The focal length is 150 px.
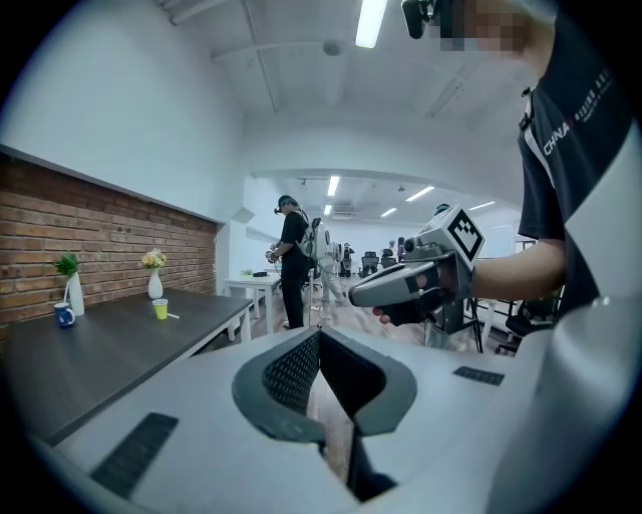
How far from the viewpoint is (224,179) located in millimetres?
1541

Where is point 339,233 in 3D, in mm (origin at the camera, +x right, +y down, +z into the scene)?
(613, -615, 4682)

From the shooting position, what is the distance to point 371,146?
177.6 centimetres

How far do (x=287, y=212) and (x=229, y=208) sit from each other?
0.732 m

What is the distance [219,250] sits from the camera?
1.650 m

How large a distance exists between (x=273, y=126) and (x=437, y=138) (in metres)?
2.661

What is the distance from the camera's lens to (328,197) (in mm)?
4528

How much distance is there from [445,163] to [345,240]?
329.0 cm

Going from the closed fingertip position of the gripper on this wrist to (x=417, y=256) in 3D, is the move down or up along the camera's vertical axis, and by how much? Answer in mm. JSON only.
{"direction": "up", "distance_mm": 49}

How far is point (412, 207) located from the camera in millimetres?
4422

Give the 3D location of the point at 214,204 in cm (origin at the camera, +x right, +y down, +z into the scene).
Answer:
(-115.4, -53.2, 141.5)

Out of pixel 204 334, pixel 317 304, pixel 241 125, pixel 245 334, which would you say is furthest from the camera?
pixel 317 304

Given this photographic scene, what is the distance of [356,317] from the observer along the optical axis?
248.3 cm

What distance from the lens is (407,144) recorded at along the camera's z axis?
178.1cm

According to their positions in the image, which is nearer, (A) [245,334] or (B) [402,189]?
(A) [245,334]

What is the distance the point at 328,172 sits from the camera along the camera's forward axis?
6.085 feet

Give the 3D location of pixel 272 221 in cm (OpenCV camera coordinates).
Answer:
(-115.1, -76.6, 352.6)

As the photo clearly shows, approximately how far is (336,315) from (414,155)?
291.1cm

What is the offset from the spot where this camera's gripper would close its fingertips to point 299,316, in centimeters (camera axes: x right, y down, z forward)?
(-25.6, 71.9, 162.9)

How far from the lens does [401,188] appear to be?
3.709m

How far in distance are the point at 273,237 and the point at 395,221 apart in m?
3.907

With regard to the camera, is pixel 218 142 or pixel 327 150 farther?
pixel 327 150

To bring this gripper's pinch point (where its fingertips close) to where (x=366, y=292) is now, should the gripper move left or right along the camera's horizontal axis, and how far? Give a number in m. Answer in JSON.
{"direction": "right", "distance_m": 0.045}

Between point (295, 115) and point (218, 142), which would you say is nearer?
point (218, 142)

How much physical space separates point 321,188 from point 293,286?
3365 millimetres

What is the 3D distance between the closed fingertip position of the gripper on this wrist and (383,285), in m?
0.082

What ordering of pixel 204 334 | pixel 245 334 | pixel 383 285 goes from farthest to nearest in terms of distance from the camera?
pixel 245 334 → pixel 204 334 → pixel 383 285
